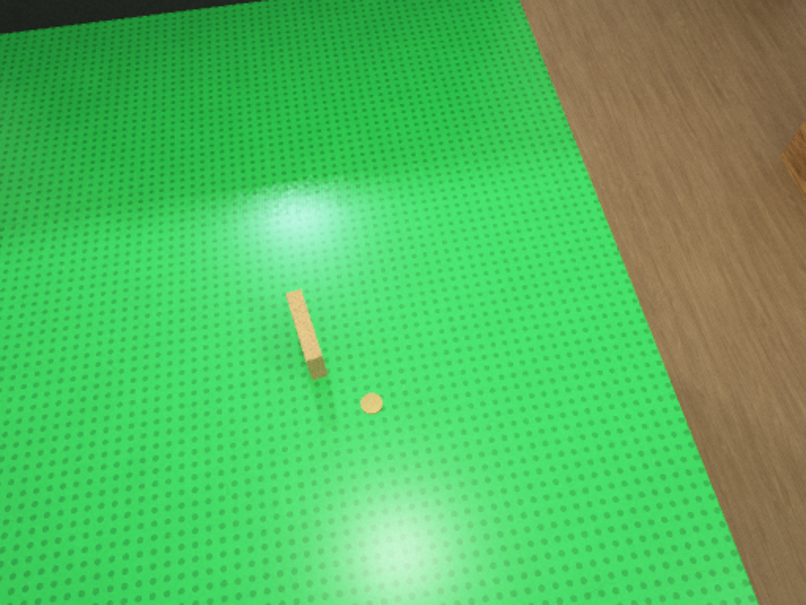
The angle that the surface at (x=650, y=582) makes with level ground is 0°.
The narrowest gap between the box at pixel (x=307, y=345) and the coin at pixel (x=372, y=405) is 1.7 in.
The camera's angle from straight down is 30°.
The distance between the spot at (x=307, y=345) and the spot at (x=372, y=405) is 3.4 in.
